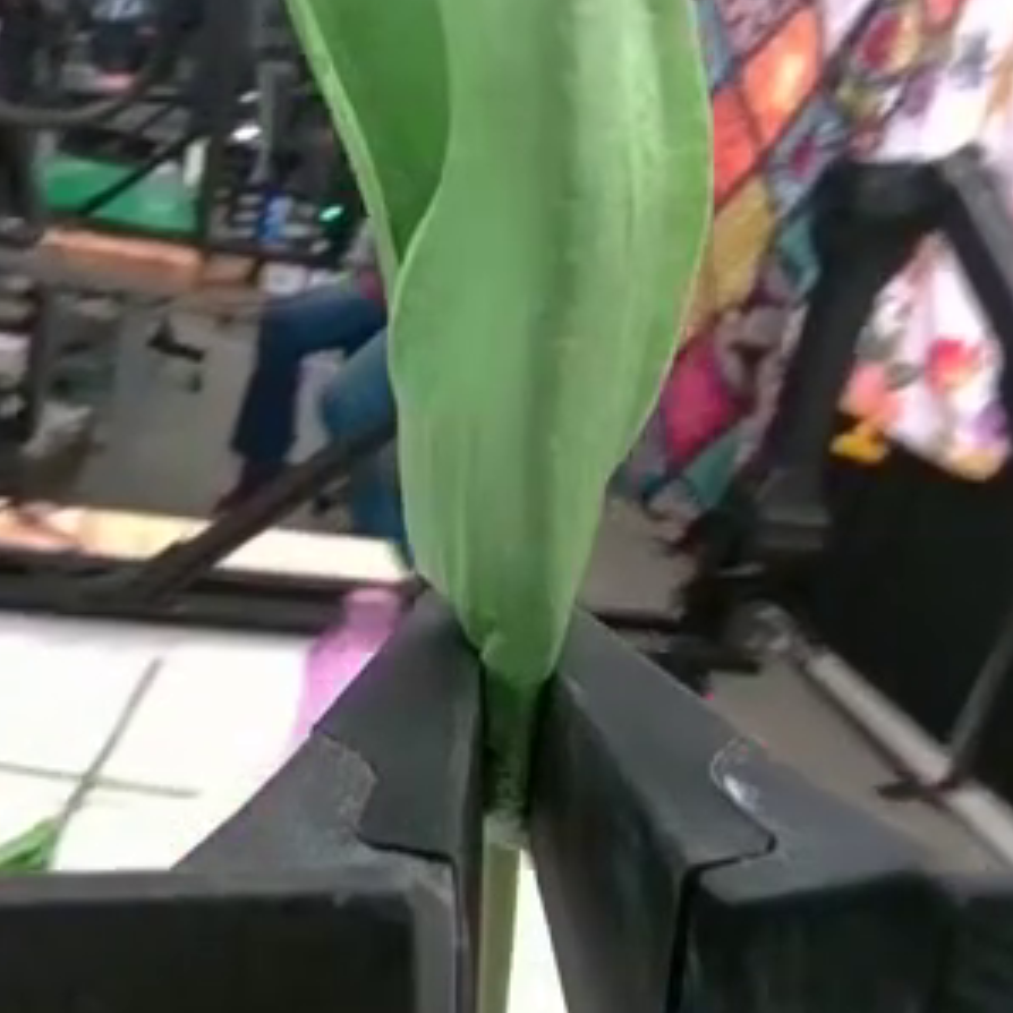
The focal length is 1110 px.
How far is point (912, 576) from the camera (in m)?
2.651
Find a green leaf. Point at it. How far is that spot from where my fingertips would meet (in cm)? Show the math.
Where the fingertips would meet: pixel (500, 652), depth ≈ 11.0 cm
Green leaf: pixel (548, 260), depth ≈ 8.3 cm
Ahead = object depth - fingertip depth = 8.3 - 11.0 = -2.7 cm
Right of the fingertips ≈ 0.1 cm
Down from the fingertips ≈ -3.4 cm
Total distance = √(ahead² + right² + down²) = √((-2.7)² + 0.1² + (-3.4)²) = 4.3 cm
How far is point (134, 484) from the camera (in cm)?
273.1
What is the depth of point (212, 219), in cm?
221.1
